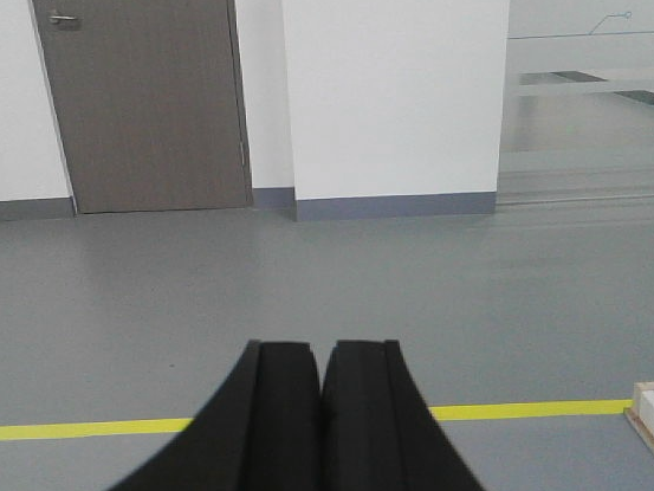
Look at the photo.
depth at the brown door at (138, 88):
2.73 meters
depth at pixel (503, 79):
2.50 meters
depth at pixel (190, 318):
1.94 meters
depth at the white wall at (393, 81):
2.49 meters
